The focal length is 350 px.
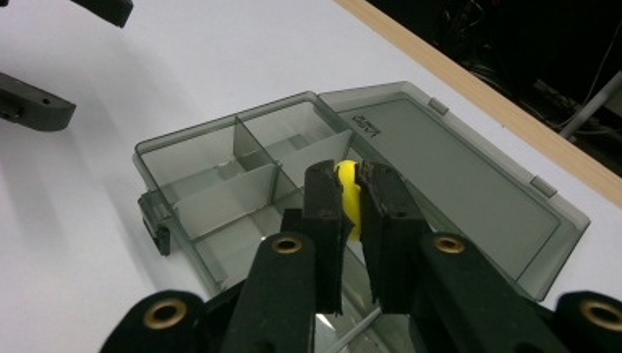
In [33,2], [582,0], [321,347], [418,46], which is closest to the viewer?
[321,347]

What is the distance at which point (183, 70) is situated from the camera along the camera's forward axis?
1.038 ft

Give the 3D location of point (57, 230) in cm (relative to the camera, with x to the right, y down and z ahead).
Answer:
(-14.2, 3.0, 19.9)

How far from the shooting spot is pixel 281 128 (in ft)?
0.88

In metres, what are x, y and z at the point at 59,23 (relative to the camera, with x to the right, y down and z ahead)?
(-0.233, -0.142, 0.325)

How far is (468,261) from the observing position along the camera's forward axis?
0.214 ft

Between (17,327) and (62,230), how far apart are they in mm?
52

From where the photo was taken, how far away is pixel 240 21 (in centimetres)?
39.2

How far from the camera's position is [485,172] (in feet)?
0.98

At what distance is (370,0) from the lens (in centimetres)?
146.1

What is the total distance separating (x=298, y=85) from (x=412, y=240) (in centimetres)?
28.2

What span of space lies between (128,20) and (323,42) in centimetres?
20.2

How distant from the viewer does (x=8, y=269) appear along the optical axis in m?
0.18

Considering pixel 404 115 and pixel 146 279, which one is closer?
pixel 146 279

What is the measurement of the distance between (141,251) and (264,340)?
0.18m

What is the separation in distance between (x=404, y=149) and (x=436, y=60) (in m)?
0.24

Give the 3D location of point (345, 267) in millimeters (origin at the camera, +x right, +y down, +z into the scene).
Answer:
(19, 50, 191)

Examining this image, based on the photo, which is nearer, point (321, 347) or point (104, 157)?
point (321, 347)

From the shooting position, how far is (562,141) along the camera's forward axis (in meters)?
0.40

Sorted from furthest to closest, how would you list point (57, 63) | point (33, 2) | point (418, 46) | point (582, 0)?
point (582, 0)
point (418, 46)
point (33, 2)
point (57, 63)

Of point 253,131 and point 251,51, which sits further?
point 251,51

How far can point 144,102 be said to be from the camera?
280mm

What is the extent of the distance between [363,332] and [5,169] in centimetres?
23.5
